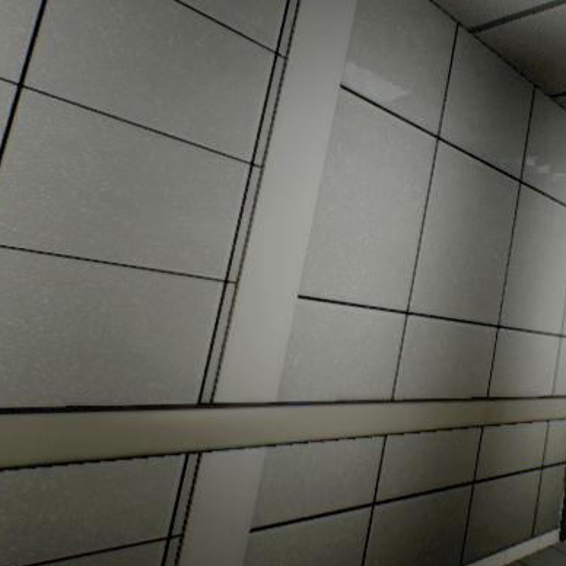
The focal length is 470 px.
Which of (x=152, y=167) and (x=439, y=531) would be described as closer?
(x=152, y=167)

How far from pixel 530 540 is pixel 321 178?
3238mm

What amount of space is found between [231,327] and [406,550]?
5.92 feet

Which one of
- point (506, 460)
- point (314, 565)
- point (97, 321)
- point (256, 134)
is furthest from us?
point (506, 460)

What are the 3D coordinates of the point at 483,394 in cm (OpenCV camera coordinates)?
(132, 71, 304)

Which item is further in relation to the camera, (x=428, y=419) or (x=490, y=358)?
(x=490, y=358)

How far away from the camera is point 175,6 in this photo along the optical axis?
5.37ft

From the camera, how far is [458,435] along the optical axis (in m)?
2.93

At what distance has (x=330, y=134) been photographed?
6.86 feet

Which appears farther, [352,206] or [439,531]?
[439,531]

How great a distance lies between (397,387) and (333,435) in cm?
50

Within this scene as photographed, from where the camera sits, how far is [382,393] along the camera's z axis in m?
2.51

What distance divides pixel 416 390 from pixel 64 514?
173 centimetres

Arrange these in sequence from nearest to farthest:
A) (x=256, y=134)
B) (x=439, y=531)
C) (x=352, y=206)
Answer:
(x=256, y=134) → (x=352, y=206) → (x=439, y=531)

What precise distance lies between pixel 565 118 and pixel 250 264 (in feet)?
9.48

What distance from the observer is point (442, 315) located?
2.71 m

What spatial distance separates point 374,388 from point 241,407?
80 centimetres

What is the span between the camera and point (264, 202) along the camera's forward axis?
6.33 feet

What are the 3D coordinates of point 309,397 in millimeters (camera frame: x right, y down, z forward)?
(136, 513, 2245)

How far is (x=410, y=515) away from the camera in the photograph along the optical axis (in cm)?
276

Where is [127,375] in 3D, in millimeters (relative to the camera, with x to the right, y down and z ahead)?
(-535, 310, 1773)

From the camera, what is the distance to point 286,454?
7.28 feet

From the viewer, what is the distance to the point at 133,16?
1571 mm
